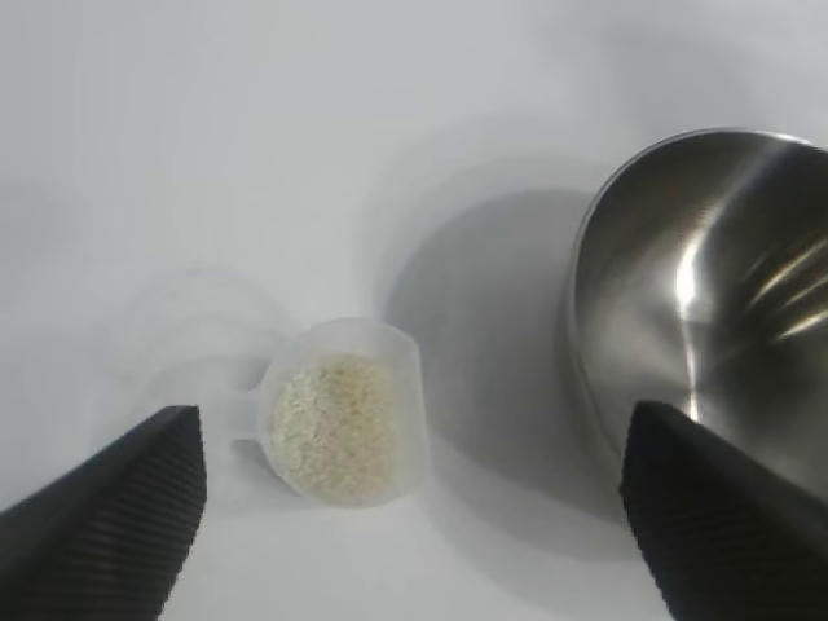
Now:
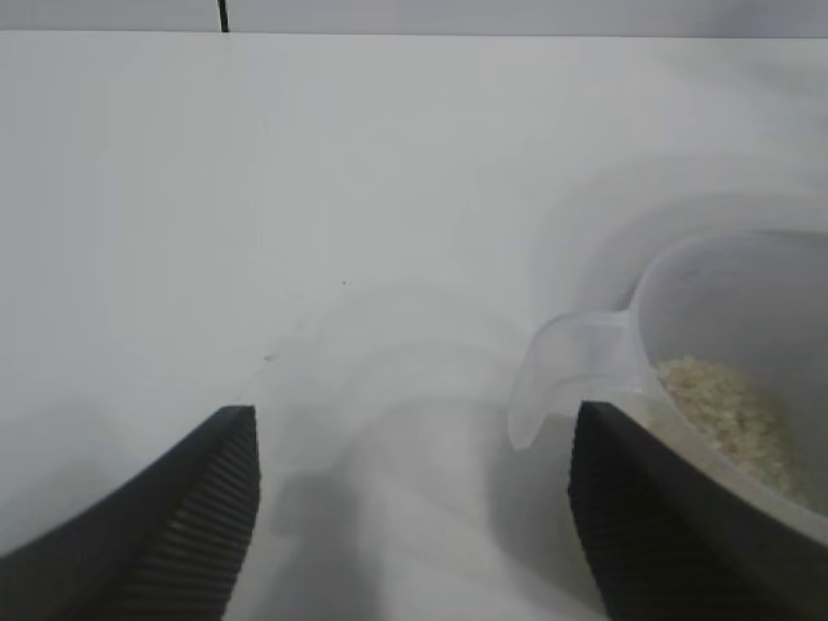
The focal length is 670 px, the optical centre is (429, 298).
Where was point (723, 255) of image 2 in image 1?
[484, 208]
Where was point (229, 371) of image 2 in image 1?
[129, 293]
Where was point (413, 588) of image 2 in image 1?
[243, 430]
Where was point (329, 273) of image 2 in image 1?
[199, 214]
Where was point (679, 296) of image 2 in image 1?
[447, 239]
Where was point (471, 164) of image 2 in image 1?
[318, 109]
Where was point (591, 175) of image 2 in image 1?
[412, 122]
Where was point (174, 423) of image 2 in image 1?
[95, 330]
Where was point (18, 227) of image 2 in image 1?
out of view
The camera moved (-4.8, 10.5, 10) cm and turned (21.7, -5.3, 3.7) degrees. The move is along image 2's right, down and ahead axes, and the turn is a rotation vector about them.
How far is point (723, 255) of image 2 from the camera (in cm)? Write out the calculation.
Match in image 1: (484, 208)
Lens distortion: small
With the camera's turn undone = (484, 208) rotated by (-21.7, 5.3, -3.7) degrees = (552, 460)
Shift in y = 460 - 255 = 205 px
Pixels from centre = 460 - 298 = 162 px
Depth = (focal length · move down - pixels from centre · move ahead) / shift = (670 · 10.5 - 162 · 10) / 205 = (7035 - 1620) / 205 = 5415 / 205 = 26.4 cm
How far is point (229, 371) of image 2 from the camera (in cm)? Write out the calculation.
Match in image 1: (129, 293)
Lens distortion: small
With the camera's turn undone = (129, 293) rotated by (-21.7, 5.3, -3.7) degrees = (190, 573)
Shift in y = 573 - 371 = 202 px
Pixels from centre = 573 - 298 = 275 px
Depth = (focal length · move down - pixels from centre · move ahead) / shift = (670 · 10.5 - 275 · 10) / 202 = (7035 - 2750) / 202 = 4285 / 202 = 21.2 cm
